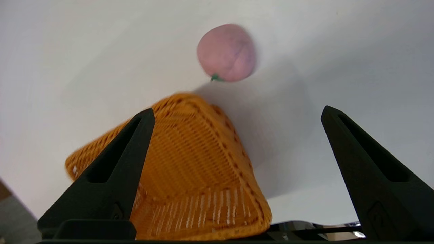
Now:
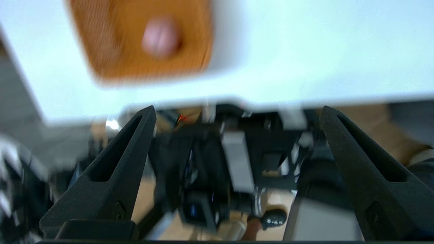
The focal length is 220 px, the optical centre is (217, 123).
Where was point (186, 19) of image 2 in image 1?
[215, 155]
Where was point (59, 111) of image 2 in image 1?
out of view
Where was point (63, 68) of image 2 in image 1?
hidden
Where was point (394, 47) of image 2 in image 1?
out of view
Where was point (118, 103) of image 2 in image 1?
out of view
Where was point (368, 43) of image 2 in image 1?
out of view
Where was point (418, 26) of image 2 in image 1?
out of view
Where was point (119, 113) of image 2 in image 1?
out of view
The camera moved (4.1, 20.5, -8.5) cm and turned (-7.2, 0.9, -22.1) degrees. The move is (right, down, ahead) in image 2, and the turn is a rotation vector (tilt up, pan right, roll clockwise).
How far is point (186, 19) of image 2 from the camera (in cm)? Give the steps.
Same point in image 1: (215, 155)
Lens distortion: small
Without the rotation = (215, 155) rotated by (7.2, -0.9, 22.1) degrees = (205, 124)
Parallax in y = 124 - 19 = 105 px
Pixels from centre = 124 - 123 = 1 px
Depth = (focal length × move down - pixels from centre × move ahead) / parallax = (220 × 20.5 - 1 × (-8.5)) / 105 = (4510 - (-8.5)) / 105 = 4518.5 / 105 = 43.0 cm
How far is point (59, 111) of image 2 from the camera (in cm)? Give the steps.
Same point in image 1: out of view, so can't triangulate
Depth ≈ 73.4 cm
